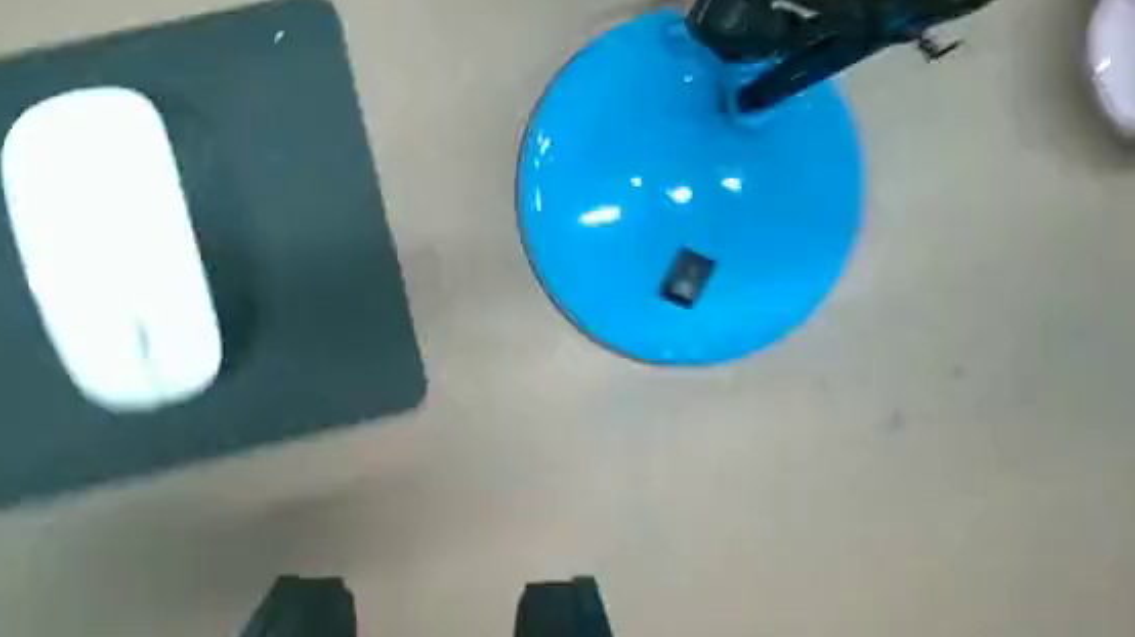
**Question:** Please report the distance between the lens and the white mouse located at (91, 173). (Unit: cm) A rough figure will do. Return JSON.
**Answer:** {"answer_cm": 27}

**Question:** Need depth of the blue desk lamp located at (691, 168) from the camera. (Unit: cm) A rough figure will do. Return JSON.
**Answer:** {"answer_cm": 31}

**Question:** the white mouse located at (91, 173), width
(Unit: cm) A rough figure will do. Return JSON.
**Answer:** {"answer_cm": 6}

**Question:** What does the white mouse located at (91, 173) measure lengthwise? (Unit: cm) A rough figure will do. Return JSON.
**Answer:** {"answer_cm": 11}

